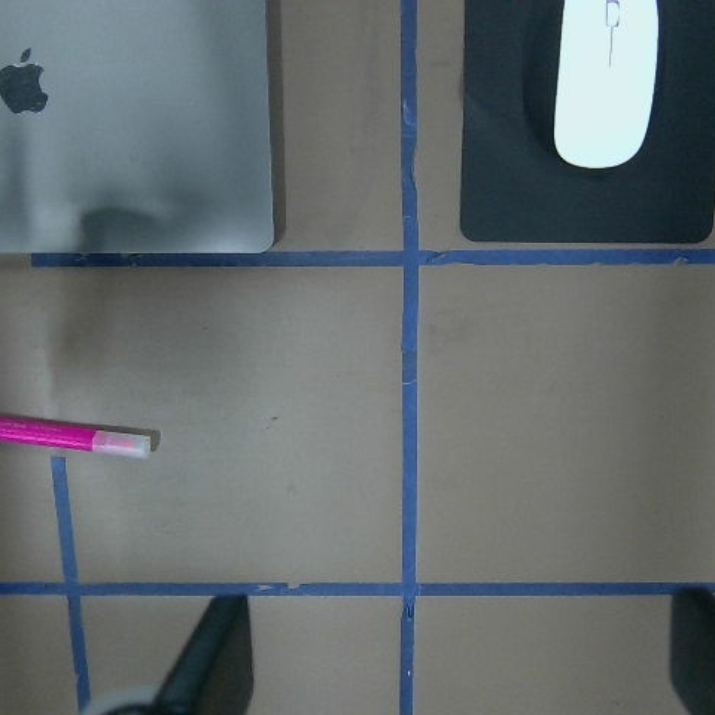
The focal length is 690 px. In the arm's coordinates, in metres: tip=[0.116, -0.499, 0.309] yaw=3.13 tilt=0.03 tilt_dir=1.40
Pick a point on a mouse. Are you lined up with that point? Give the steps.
Mouse: at (608, 36)
Where the gripper would land: (425, 377)
Gap right in the picture ≈ 0.110 m
Gap up in the picture ≈ 0.208 m
Picture right, in the arm's axes = (cos(yaw), sin(yaw)) = (cos(3.13), sin(3.13)) = (-1.000, 0.012)
Picture up, in the arm's axes = (-sin(yaw), cos(yaw)) = (-0.012, -1.000)
Move = gap right × picture right + gap up × picture up = 0.110 × (-1.000, 0.012) + 0.208 × (-0.012, -1.000) = (-0.112, -0.207) m
Goal = tip + move = (0.116, -0.499) + (-0.112, -0.207) = (0.004, -0.706) m
Length of the move = √((-0.112)² + (-0.207)²) = 0.235 m
Lined up (within 0.02 m)? 0.235 ≥ 0.02, so no
